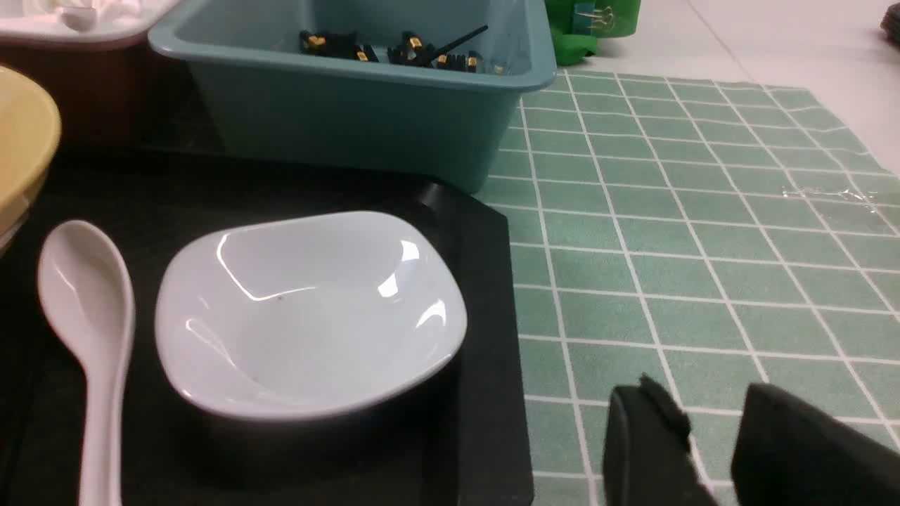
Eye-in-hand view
[request] Planning a pinch grasp: is the plate seen at (x=309, y=315) narrower than the 30 cm finger gap?
[reply] yes
[request] Where along the depth axis is the table seen at (x=668, y=281), counting from the camera?
[reply] roughly 37.4 cm
[request] For this image, determine the depth of the plate seen at (x=309, y=315).
[reply] roughly 31.3 cm
